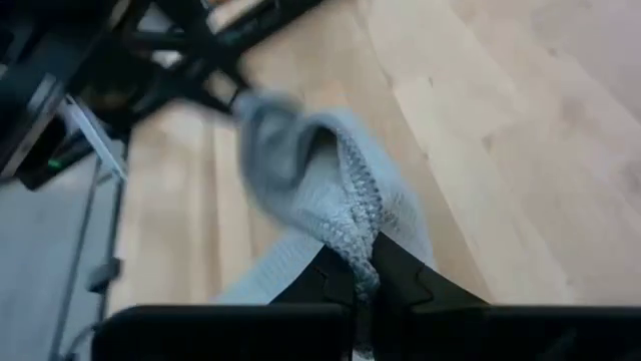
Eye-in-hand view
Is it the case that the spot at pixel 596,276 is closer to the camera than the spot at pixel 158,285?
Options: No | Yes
Yes
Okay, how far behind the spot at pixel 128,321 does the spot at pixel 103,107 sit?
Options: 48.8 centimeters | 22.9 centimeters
48.8 centimeters
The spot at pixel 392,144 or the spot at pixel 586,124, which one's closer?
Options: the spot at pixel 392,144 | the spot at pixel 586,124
the spot at pixel 586,124
